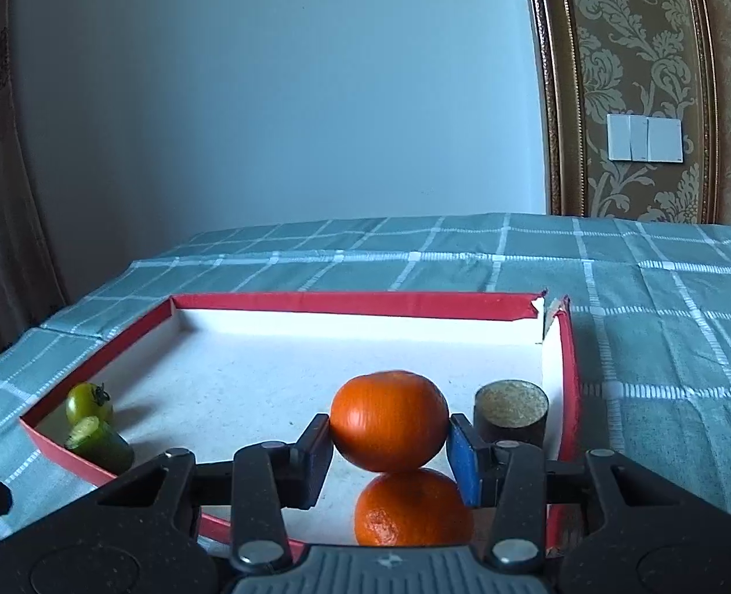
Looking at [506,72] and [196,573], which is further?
[506,72]

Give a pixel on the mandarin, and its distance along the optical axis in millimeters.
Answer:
(389,420), 121 millimeters

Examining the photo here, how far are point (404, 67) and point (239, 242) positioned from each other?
1.441 ft

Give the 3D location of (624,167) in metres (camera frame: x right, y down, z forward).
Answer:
(0.475, -0.248, 0.680)

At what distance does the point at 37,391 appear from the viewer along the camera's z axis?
0.31m

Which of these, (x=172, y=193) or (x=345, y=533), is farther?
(x=172, y=193)

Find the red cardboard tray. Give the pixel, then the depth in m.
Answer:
(336, 301), 0.312 m

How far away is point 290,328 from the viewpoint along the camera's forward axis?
0.33 m

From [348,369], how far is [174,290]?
1.013ft

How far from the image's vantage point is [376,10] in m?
0.69

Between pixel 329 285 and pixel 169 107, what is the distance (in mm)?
673

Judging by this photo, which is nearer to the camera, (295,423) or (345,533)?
(345,533)

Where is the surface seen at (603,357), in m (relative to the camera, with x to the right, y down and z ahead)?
(0.151, 0.037, 0.246)

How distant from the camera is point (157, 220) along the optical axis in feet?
2.96

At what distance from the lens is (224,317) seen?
348 millimetres

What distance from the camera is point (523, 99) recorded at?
2.373 ft

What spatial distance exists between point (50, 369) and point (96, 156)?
28.42 inches

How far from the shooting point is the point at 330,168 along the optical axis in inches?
32.40

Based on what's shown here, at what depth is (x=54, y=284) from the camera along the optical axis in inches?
37.76
